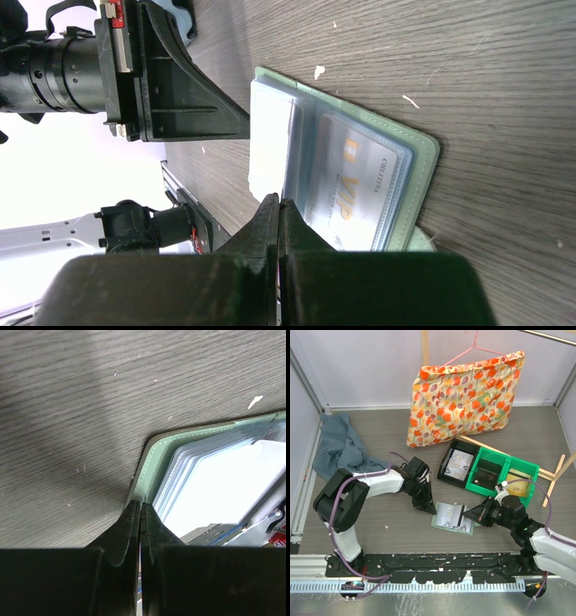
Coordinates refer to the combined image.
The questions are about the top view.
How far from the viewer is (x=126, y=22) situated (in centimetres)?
19.9

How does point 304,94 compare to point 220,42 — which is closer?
point 304,94

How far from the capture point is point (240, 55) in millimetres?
261

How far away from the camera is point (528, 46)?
90mm

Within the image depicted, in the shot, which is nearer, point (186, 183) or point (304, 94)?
point (304, 94)

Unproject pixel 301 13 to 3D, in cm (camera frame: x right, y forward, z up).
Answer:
(0.8, 17.9, 9.0)

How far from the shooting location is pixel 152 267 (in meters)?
0.033

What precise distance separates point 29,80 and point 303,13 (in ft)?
0.659

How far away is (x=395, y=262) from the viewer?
0.110ft

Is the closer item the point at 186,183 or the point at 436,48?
the point at 436,48

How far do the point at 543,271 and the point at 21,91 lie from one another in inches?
12.49

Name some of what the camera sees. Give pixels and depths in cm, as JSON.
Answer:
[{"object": "pocket leaves", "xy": [270, 149], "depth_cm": 20.4}]

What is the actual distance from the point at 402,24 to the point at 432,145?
0.051m

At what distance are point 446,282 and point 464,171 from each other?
0.314 ft

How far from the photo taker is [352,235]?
16.1cm

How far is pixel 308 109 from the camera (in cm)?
17.5

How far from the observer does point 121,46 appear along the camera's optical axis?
0.203 metres

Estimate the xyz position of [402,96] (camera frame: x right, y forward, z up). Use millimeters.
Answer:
(50, 130, 29)
